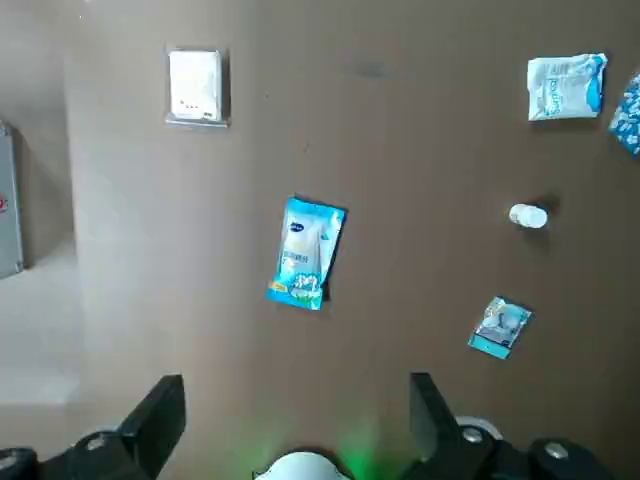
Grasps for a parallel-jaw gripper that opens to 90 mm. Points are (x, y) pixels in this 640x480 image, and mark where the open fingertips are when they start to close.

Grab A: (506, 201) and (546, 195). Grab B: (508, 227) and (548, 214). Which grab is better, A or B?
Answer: B

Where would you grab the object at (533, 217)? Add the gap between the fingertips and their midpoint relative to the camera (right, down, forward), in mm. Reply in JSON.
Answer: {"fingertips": [[521, 231], [532, 199]], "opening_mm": 51, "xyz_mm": [321, -41, 601]}

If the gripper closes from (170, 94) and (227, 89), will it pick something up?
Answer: Yes

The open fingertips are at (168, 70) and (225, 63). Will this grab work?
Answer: Yes

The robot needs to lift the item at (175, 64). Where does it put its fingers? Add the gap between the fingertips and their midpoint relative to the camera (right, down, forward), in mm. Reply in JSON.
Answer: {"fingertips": [[168, 86], [227, 87]], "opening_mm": 90, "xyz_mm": [-189, -238, 591]}

